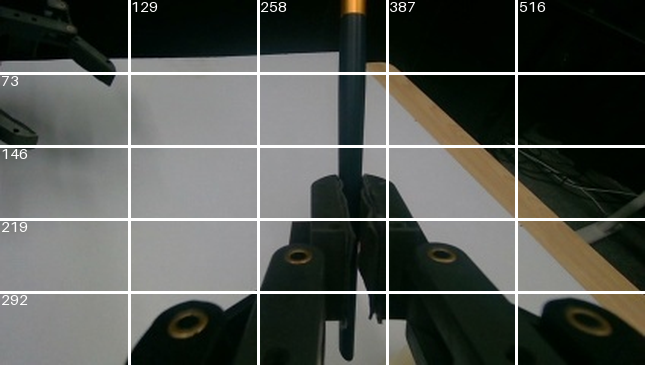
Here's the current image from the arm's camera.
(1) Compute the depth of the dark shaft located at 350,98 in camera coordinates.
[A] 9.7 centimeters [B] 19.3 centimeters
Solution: A
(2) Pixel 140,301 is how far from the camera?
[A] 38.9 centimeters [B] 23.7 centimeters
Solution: B
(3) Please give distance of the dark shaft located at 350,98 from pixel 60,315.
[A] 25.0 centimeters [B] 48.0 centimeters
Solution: A
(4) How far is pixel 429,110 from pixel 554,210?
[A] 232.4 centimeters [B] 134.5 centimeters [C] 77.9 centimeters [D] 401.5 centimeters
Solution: B
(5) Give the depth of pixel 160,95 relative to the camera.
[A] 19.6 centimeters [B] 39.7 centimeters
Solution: B
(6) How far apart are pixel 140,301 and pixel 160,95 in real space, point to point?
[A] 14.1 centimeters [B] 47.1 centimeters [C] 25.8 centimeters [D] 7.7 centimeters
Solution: C
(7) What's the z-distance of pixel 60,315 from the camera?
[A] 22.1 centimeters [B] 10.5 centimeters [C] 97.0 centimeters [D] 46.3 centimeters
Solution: A
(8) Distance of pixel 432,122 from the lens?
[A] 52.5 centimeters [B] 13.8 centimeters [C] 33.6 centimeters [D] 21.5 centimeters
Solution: A
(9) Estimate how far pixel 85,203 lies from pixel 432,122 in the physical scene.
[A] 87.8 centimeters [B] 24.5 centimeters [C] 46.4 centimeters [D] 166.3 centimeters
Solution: C
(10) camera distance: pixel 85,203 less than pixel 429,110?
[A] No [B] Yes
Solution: B
